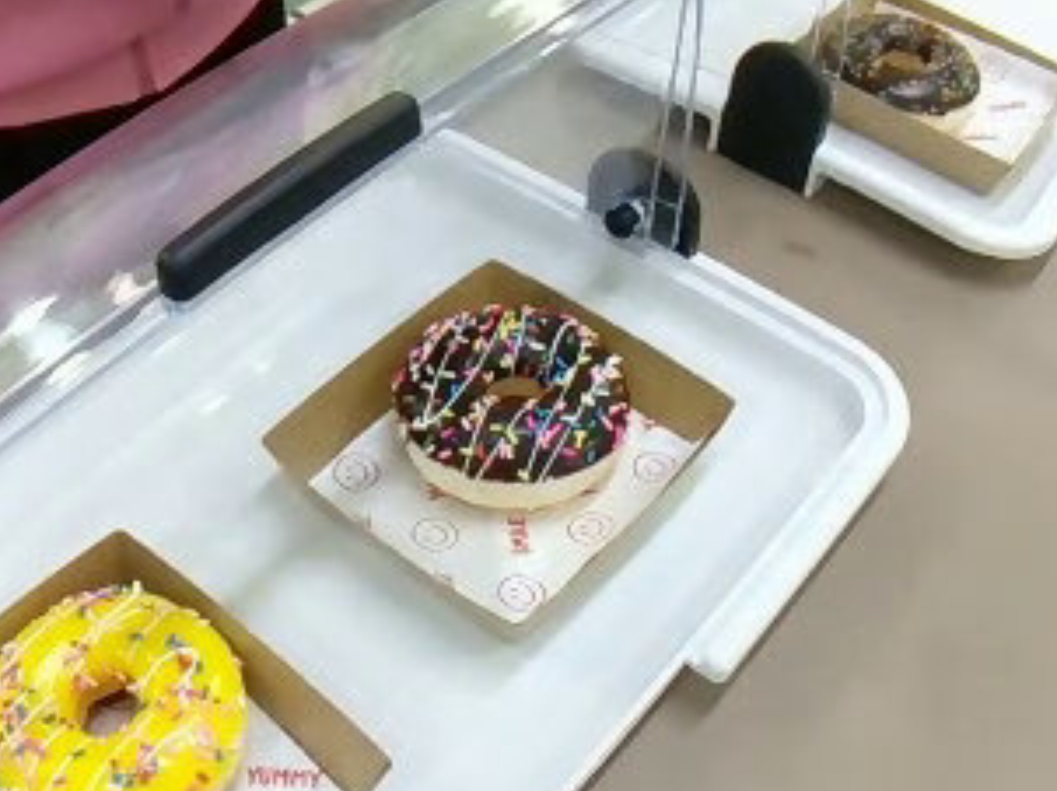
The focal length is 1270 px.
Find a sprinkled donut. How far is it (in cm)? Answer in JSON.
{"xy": [512, 390], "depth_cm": 48.8}
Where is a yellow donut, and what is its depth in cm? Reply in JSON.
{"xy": [124, 785], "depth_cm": 40.2}
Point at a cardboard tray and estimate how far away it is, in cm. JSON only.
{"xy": [670, 390], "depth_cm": 51.5}
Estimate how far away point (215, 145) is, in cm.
35.1
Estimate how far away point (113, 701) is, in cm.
43.0
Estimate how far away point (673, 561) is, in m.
0.49
